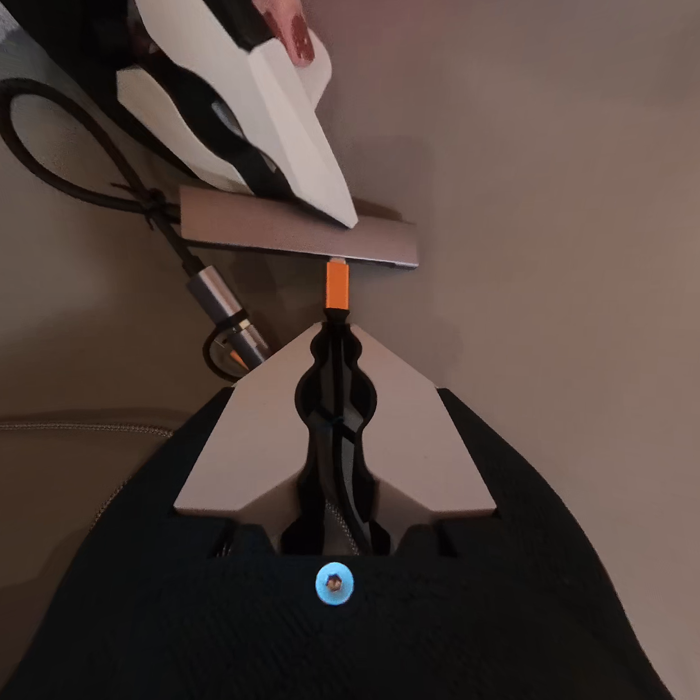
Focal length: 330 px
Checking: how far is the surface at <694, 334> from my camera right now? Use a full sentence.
Judging by eye, the surface at <694, 334> is 175 mm from the camera.
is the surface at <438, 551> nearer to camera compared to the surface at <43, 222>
yes
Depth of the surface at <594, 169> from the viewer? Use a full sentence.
The range from the camera to the surface at <594, 169> is 185 mm.
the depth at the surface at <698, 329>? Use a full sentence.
In camera coordinates, the surface at <698, 329> has a depth of 176 mm.
